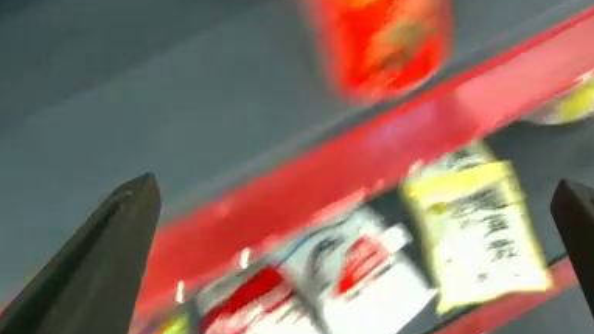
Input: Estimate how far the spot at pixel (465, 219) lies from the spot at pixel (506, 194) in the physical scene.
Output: 65 millimeters
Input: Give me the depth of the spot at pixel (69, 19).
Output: 441 millimeters
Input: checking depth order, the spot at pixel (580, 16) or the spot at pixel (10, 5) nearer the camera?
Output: the spot at pixel (580, 16)
